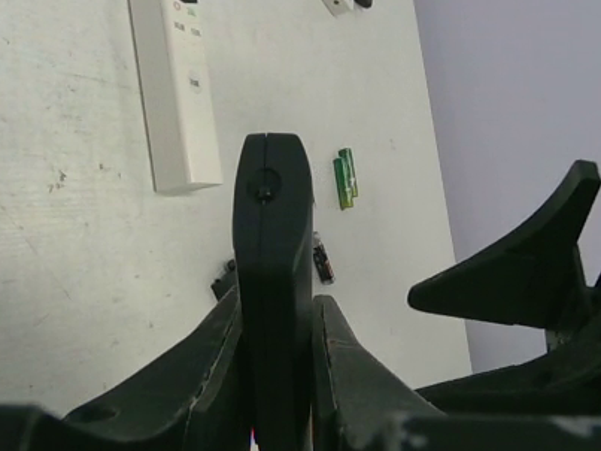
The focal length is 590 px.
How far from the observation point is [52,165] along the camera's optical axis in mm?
251

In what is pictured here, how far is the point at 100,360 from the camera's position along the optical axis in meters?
0.257

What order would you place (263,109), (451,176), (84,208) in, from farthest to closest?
(451,176) → (263,109) → (84,208)

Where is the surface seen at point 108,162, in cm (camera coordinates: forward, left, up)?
(27.9, 9.1, 3.0)

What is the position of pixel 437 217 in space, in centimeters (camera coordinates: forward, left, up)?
(75.4, -17.6, 1.0)

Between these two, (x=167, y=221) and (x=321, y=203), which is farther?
(x=321, y=203)

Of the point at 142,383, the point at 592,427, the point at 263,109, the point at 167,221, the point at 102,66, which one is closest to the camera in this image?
the point at 592,427

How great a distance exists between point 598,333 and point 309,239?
0.159 m

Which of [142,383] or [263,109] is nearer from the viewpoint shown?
[142,383]

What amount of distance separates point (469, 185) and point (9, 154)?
67.5 cm

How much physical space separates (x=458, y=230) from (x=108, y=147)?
62.5 centimetres

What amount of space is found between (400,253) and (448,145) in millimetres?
270

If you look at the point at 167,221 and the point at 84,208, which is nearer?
the point at 84,208

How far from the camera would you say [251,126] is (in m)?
0.396

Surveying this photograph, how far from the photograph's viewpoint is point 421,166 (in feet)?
2.381

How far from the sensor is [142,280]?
28.7 centimetres

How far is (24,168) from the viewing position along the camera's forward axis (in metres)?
0.238

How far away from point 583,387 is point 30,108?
24.5 cm

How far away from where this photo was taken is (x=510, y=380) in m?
0.235

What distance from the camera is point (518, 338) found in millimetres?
791

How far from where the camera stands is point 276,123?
1.402ft

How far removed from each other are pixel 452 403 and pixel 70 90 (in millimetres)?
219

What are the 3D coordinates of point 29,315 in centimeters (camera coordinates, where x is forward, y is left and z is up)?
(23.0, 10.7, -3.6)
